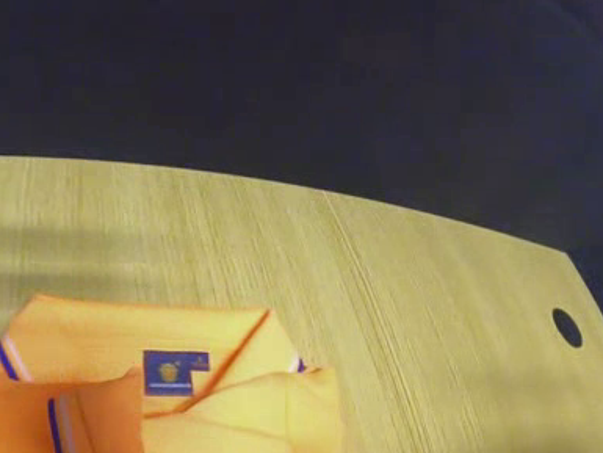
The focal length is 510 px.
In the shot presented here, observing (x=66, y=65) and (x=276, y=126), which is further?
(x=276, y=126)

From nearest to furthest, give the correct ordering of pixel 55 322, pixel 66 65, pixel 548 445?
pixel 55 322 → pixel 66 65 → pixel 548 445

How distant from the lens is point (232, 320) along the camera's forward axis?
12.53 inches

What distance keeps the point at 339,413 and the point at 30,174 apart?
308 mm

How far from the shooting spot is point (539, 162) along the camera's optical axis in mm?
493

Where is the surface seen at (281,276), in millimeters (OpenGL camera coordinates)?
(-15, -43, -376)

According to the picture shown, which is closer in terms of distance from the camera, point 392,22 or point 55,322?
point 55,322

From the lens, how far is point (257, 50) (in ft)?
1.145

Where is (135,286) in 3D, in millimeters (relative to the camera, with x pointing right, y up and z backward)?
(-109, -43, -315)

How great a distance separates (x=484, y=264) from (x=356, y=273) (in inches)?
7.78

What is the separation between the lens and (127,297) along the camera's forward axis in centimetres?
30.6

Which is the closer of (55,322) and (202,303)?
(55,322)

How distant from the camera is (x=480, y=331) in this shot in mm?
441

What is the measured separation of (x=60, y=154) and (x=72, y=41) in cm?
12.3

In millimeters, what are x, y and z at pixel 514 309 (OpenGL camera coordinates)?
(232, -80, -501)

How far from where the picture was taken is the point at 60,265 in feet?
0.996

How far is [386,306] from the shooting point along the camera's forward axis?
40.2 centimetres

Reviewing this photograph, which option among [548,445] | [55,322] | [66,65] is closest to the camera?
[55,322]

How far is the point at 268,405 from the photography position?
269 millimetres

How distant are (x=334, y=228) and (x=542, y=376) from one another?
262mm

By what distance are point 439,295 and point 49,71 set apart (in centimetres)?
38.0

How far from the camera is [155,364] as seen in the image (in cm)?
27.2

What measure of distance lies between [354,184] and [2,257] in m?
0.327
